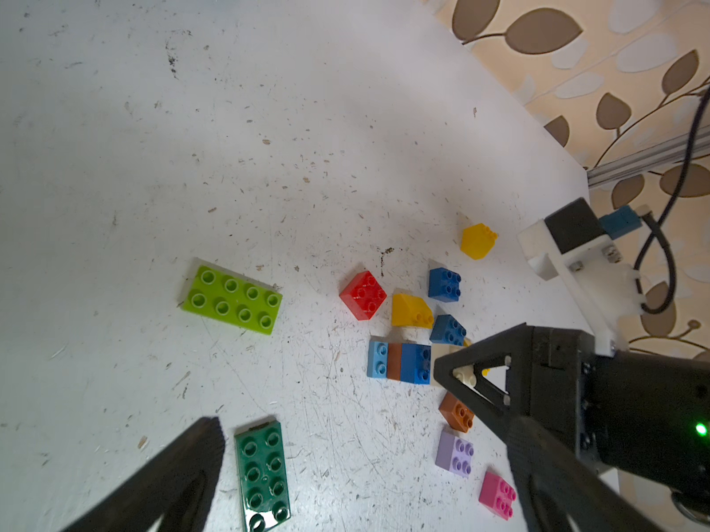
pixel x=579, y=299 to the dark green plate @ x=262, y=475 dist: 234 millimetres
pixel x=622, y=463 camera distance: 140 millimetres
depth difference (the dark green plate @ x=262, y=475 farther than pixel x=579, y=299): 44 millimetres
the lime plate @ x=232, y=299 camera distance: 221 millimetres
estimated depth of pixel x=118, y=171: 206 millimetres
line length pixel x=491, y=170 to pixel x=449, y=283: 233 millimetres
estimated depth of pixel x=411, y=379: 254 millimetres
